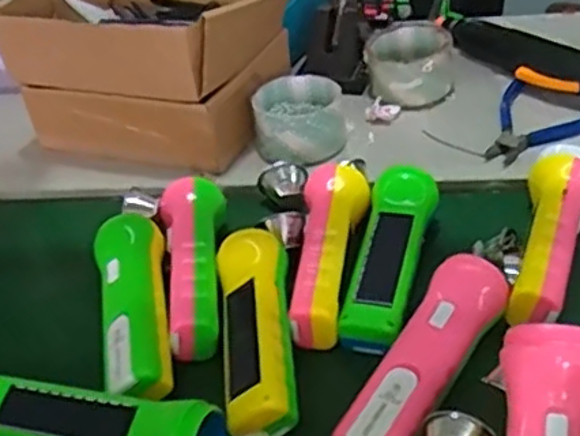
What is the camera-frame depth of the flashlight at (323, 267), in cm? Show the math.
Edge pixels: (341, 161), (318, 350)
True span across the line of sight: about 14.1 cm
Span in pixels = sqrt((341 - 318)^2 + (350 - 161)^2) = 190 px
Focal length: about 780 px
Depth = focal length * true span / span in pixels = 780 * 14.1 / 190 = 57.9 cm
